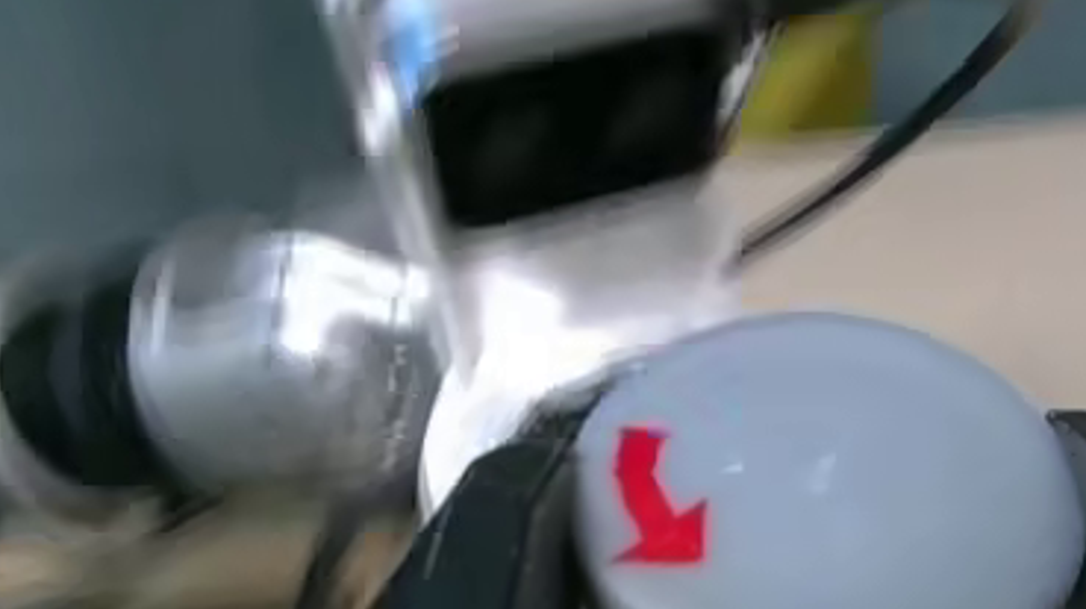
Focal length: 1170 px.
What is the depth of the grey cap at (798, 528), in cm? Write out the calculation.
Real span ≈ 4.7 cm
Edge pixels: (578, 528), (1081, 528)
Span in the image = 1081 - 578 = 503 px
Distance from the camera = focal length * real span / span in the image = 1170 * 4.7 / 503 = 10.9 cm
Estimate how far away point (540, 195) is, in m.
0.170
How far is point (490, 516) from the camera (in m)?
0.100
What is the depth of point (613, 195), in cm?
17.5
